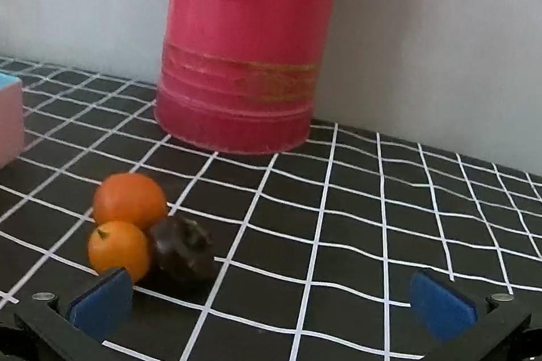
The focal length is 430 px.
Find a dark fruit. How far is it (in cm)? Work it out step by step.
Location: (182, 246)
Edges: (173, 216), (191, 285)
Size in pixels = sqrt((191 - 173)^2 + (285 - 216)^2) = 71 px
Actual size: about 3.5 cm
Distance from the camera = focal length * actual size / size in pixels = 430 * 3.5 / 71 = 21.2 cm
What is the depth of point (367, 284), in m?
0.238
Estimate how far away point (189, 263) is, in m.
0.196
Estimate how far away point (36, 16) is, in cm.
48.7
